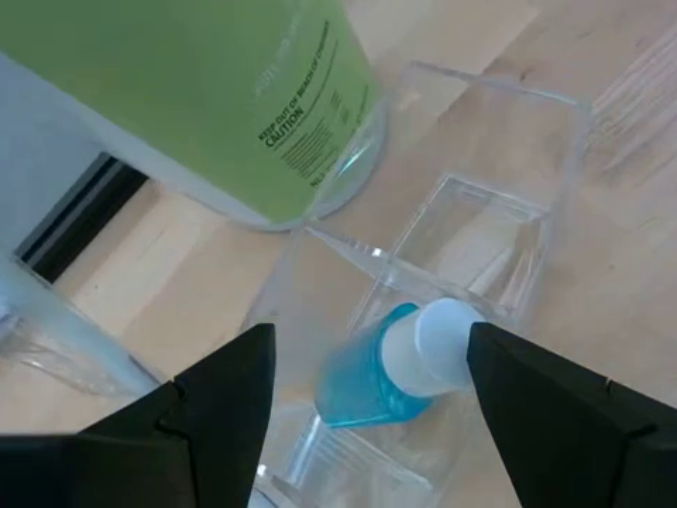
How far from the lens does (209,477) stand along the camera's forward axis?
0.07m

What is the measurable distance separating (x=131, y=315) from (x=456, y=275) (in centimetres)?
17.9

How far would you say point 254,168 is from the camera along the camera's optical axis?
167 mm

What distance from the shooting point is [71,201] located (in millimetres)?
269

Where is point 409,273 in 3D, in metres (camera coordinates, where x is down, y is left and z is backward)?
(0.008, -0.031, -0.202)

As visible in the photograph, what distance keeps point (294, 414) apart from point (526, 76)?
0.600ft

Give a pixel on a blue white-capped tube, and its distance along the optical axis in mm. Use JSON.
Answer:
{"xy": [366, 388], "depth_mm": 136}

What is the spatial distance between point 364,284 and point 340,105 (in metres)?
0.08

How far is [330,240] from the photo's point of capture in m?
0.22

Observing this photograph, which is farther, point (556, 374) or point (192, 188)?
point (192, 188)

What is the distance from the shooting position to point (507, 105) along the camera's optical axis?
204mm

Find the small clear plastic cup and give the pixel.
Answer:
(492, 225)

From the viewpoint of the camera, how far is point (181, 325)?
241 mm

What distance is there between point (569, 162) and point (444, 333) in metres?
0.12

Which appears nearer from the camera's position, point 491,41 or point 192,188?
point 192,188

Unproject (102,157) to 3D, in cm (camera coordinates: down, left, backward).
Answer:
(-5.8, 14.1, -26.9)

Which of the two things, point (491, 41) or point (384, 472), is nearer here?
point (384, 472)

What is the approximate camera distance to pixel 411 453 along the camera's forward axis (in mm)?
184

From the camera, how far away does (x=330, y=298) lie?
0.21 metres
